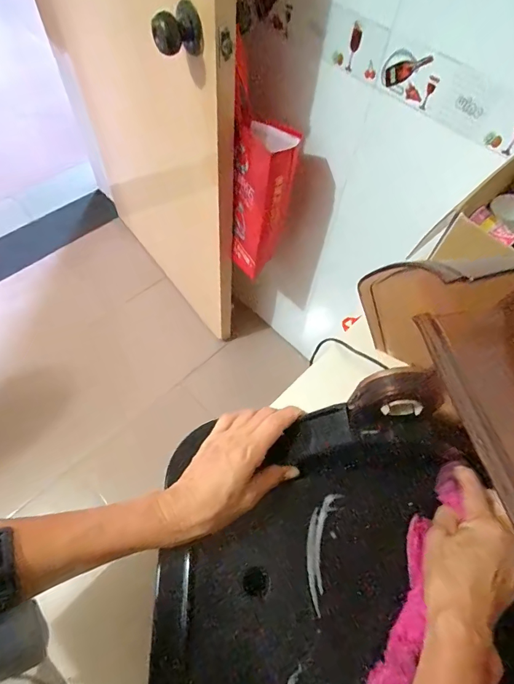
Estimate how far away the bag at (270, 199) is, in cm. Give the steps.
Edges: (272, 123), (244, 274)
Physical size ~ 34.1 cm
Size in the image = sqrt((272 - 244)**2 + (274 - 123)**2) = 154 px
Focal length ~ 400 px
Depth = focal length * physical size / size in the image = 400 * 34.1 / 154 = 88.6 cm
